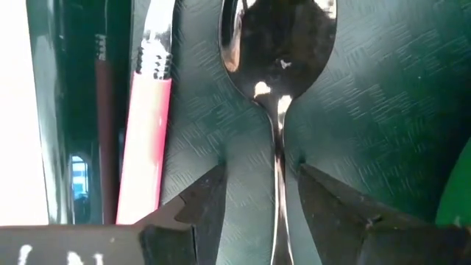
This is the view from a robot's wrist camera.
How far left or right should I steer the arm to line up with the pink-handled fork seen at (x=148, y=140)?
46 millimeters to the left
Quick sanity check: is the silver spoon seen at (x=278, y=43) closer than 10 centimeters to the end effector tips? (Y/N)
Y
